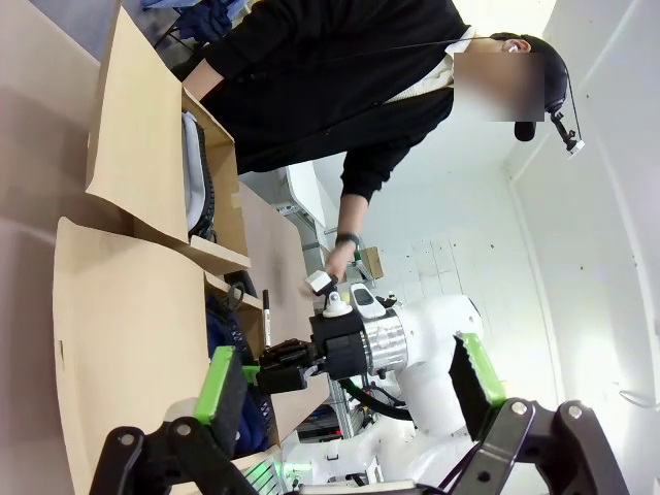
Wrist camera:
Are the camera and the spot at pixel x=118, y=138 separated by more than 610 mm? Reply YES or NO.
NO
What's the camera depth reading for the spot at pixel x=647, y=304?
Roughly 1521 mm
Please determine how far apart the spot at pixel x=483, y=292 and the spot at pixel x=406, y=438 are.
Roughly 2507 mm
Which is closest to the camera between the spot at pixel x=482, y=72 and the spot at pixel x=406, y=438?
The spot at pixel x=482, y=72
